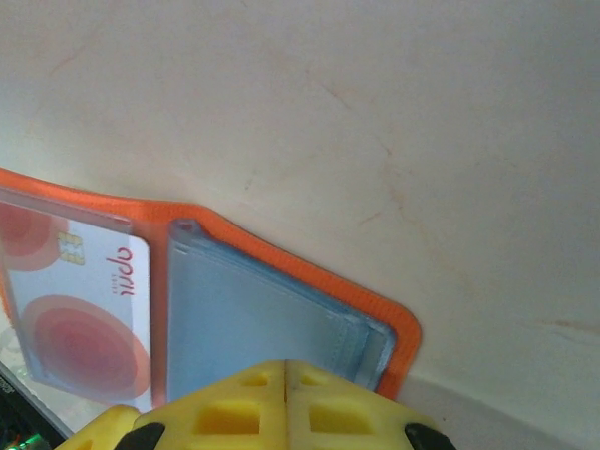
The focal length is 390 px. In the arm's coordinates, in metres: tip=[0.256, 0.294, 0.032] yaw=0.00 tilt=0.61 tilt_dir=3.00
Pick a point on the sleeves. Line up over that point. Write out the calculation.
Sleeves: at (252, 319)
Going straight down, the gripper lands at: (317, 347)
Error right in the picture ~ -0.021 m
Error up in the picture ~ 0.002 m
Picture right, in the arm's axes = (cos(yaw), sin(yaw)) = (cos(0.00), sin(0.00)) = (1.000, 0.000)
Picture up, in the arm's axes = (-sin(yaw), cos(yaw)) = (0.000, 1.000)
Move = error right * picture right + error up * picture up = -0.021 * (1.000, 0.000) + 0.002 * (0.000, 1.000) = (-0.021, 0.002) m
Goal = tip + move = (0.256, 0.294) + (-0.021, 0.002) = (0.235, 0.296) m
Distance to move = sqrt((-0.021)**2 + 0.002**2) = 0.021 m
Lined up before moving (within 0.02 m)? 0.021 >= 0.02, so no
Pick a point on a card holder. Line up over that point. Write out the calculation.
Card holder: at (291, 270)
Going straight down, the gripper lands at: (317, 347)
Error right in the picture ~ -0.010 m
Error up in the picture ~ 0.019 m
Picture right, in the arm's axes = (cos(yaw), sin(yaw)) = (cos(0.00), sin(0.00)) = (1.000, 0.000)
Picture up, in the arm's axes = (-sin(yaw), cos(yaw)) = (0.000, 1.000)
Move = error right * picture right + error up * picture up = -0.010 * (1.000, 0.000) + 0.019 * (0.000, 1.000) = (-0.010, 0.019) m
Goal = tip + move = (0.256, 0.294) + (-0.010, 0.019) = (0.246, 0.313) m
Distance to move = sqrt((-0.010)**2 + 0.019**2) = 0.021 m
Lined up before moving (within 0.02 m)? 0.021 >= 0.02, so no
